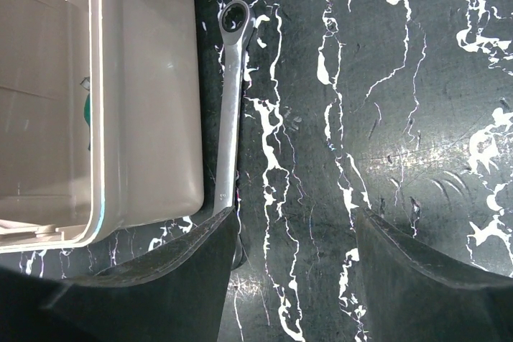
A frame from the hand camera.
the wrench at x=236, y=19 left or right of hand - Left.
